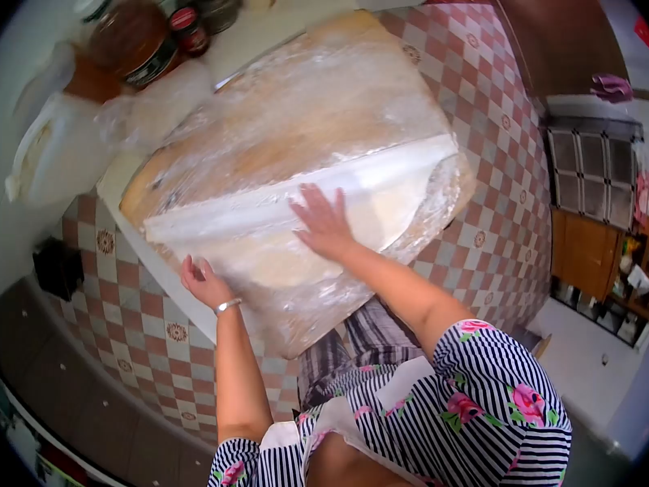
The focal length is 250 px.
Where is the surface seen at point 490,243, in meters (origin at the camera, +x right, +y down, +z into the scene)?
(1.193, 0.017, 1.515)

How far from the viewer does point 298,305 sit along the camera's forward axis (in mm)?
583

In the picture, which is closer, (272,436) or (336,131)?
(272,436)

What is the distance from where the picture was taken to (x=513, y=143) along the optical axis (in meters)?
1.356

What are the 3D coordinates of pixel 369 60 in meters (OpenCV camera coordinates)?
(0.100, -0.409, 0.443)

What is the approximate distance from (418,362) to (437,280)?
1.320 metres

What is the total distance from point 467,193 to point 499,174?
3.649 feet

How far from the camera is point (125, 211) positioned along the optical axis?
427mm

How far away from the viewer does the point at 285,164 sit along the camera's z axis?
47.4 centimetres

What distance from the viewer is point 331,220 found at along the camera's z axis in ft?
1.634

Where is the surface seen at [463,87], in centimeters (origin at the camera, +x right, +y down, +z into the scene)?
(84.4, -93.0, 111.1)

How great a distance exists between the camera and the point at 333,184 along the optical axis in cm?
49.6

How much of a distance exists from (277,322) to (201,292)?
0.223 meters

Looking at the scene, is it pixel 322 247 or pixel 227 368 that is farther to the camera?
pixel 322 247

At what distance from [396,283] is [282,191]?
0.273 metres

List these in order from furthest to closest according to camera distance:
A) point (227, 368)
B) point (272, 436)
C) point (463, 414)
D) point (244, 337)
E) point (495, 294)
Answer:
point (495, 294), point (244, 337), point (227, 368), point (272, 436), point (463, 414)

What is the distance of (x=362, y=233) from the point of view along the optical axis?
56.3 cm

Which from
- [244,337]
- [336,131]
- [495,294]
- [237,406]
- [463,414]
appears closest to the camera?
[463,414]

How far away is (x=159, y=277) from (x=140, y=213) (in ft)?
0.528

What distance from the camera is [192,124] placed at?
15.54 inches

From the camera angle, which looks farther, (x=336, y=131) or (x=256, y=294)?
(x=256, y=294)

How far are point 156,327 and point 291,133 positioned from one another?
48.60 inches

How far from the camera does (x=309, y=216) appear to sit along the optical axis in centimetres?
49.5
